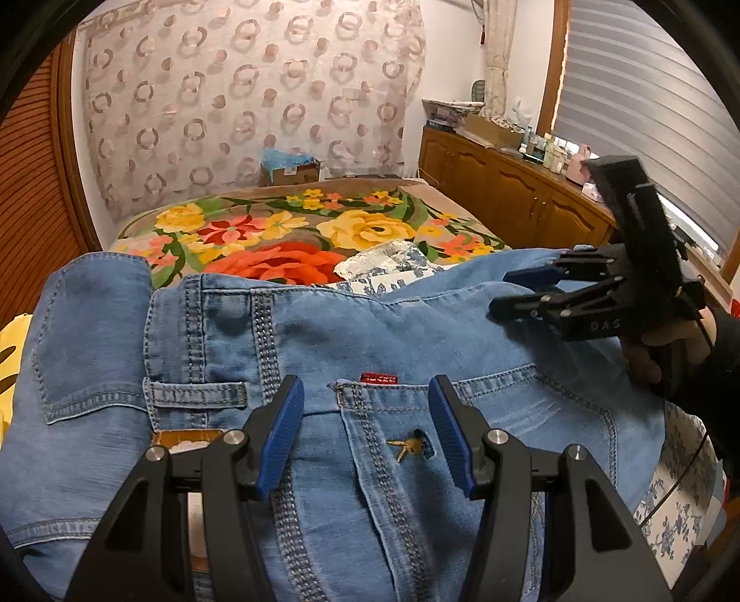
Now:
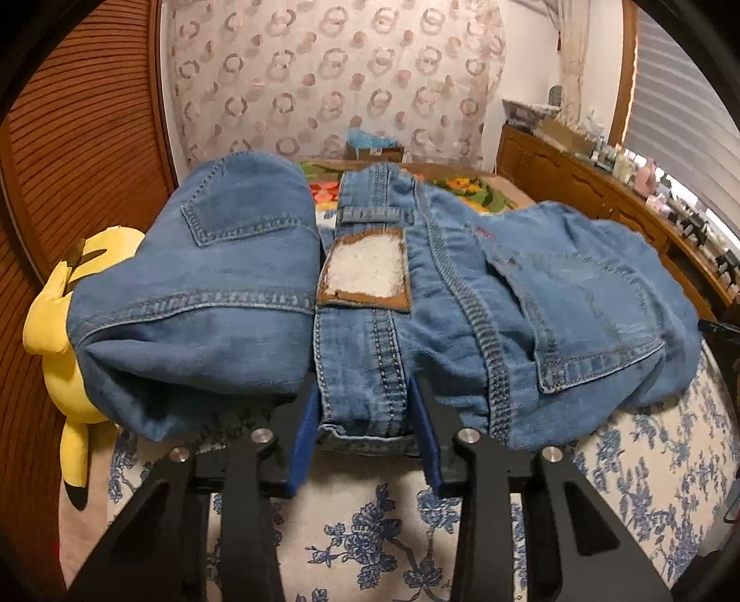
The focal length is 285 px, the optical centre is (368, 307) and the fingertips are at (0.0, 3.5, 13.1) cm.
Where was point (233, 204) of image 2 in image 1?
[65, 362]
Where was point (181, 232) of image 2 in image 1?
[34, 394]
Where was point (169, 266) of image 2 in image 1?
[28, 464]
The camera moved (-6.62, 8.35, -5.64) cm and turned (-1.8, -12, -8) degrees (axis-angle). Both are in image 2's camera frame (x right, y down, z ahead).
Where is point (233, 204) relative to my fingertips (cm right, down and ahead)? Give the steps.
Match in image 1: (65, 362)
Lens distortion: too large to triangulate
Depth by eye ≈ 20.0 cm
Right of the camera ≈ -10.8 cm
Down from the camera ≈ -8.2 cm
From the fingertips = (right, down, depth) - fingertips = (-10.8, -8.2, 20.0) - (0.0, 3.5, 13.1) = (-10.8, -11.7, 6.9) cm
Between the fingers? no
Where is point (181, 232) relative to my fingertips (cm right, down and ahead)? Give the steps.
Match in image 1: (34, 394)
Lens distortion: too large to triangulate
Depth by eye ≈ 18.3 cm
Right of the camera ≈ -14.7 cm
Down from the camera ≈ -5.9 cm
From the fingertips = (right, down, depth) - fingertips = (-14.7, -5.9, 18.3) - (0.0, 3.5, 13.1) = (-14.7, -9.4, 5.2) cm
Between the fingers? no
